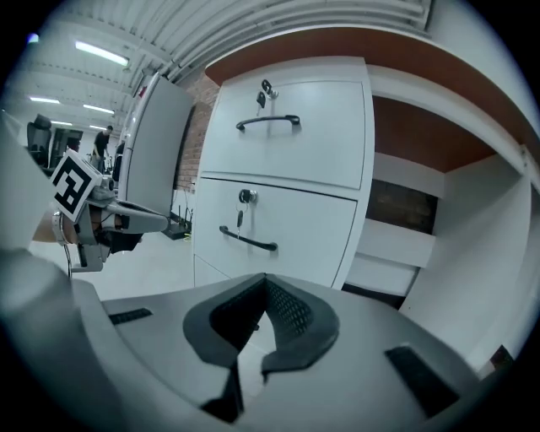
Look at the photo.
1. The surface at (191, 265) vs the surface at (358, 174): is the first one farther from the camera?
yep
2. The surface at (353, 218) vs the surface at (238, 117): is the first one farther from the camera?
nope
3. The surface at (270, 181) vs the surface at (234, 287): is the first one farther from the camera?
yep
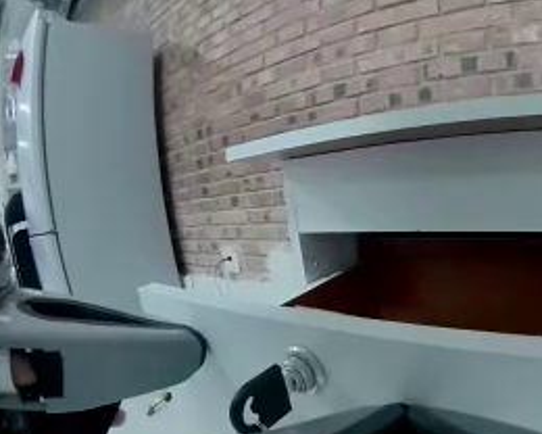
4. The surface at (313, 92) vs the surface at (205, 309): is the first one farther from the camera?
yep
5. The surface at (209, 165) vs the surface at (509, 213): is the first one farther from the camera?
yep
6. The surface at (407, 119) vs the surface at (361, 368): is the first one farther from the camera?
yep
